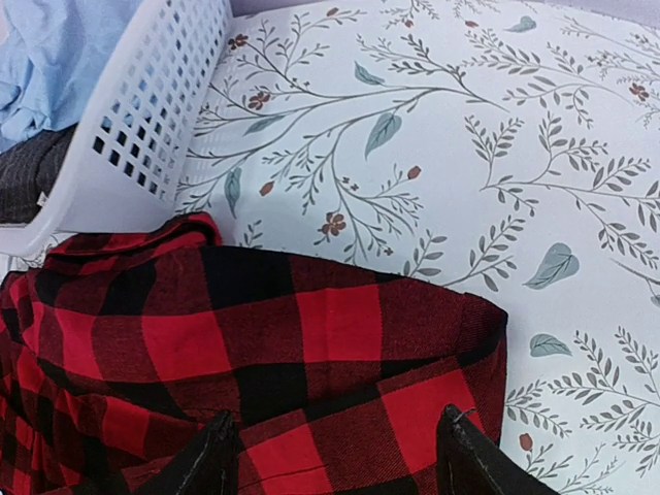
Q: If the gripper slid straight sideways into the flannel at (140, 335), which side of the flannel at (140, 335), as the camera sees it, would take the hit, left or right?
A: Right.
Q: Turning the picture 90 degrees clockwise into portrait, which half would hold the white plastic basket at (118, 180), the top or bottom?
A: Top.
